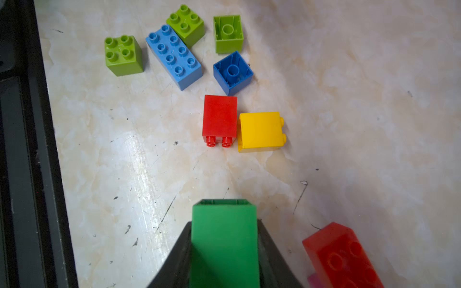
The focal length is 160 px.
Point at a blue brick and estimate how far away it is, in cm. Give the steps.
Location: (168, 48)
Opposite edges: (156, 31), (193, 81)
Span in the image = √((193 − 156)² + (81 − 31)²) = 62 px
Physical span ≈ 6.7 cm
Depth = focal length × physical span ÷ span in the image = 160 × 6.7 ÷ 62 = 17.3 cm
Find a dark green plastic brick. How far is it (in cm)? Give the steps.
Location: (224, 264)
Opposite edges: (191, 243), (257, 243)
Span in the image = 257 − 191 = 66 px
Physical span ≈ 3.1 cm
Depth = focal length × physical span ÷ span in the image = 160 × 3.1 ÷ 66 = 7.5 cm
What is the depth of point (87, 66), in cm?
19.0
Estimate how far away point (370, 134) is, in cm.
19.0
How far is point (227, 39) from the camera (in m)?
0.188
